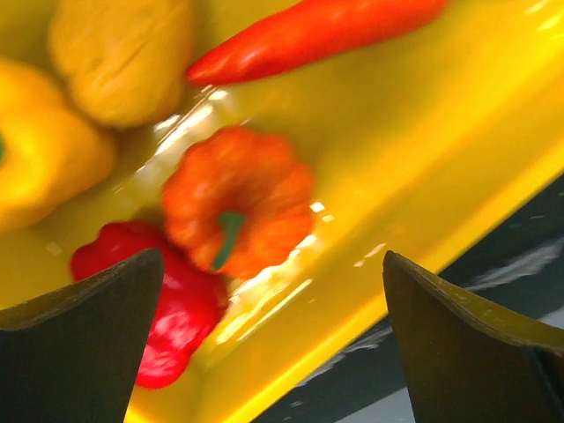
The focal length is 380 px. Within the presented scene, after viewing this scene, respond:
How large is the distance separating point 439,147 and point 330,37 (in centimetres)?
10.1

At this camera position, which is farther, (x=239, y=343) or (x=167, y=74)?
(x=239, y=343)

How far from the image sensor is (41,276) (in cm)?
22.4

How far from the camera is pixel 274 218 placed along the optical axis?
0.633 feet

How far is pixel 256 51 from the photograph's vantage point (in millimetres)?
191

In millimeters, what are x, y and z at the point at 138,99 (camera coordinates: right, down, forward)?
(-68, -53, 181)

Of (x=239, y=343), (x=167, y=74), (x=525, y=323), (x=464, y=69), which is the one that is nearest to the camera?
(x=525, y=323)

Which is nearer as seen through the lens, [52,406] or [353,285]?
[52,406]

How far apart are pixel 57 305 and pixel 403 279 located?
0.320 ft

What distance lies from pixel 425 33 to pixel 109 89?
0.176 meters

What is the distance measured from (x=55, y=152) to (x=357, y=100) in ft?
0.535

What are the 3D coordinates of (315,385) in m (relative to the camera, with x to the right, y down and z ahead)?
(0.025, 0.129, 0.281)

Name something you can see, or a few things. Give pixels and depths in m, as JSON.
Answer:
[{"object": "yellow pepper", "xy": [3, 150], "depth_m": 0.155}, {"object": "red pepper", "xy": [180, 308], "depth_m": 0.194}, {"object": "carrot", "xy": [312, 35], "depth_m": 0.191}, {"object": "orange pumpkin", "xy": [237, 207], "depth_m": 0.191}]

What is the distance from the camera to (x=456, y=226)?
7.71 inches

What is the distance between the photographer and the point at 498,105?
0.233 meters

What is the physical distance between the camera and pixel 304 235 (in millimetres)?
201

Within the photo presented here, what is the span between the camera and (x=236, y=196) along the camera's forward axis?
0.623ft

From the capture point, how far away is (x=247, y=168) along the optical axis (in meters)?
0.187
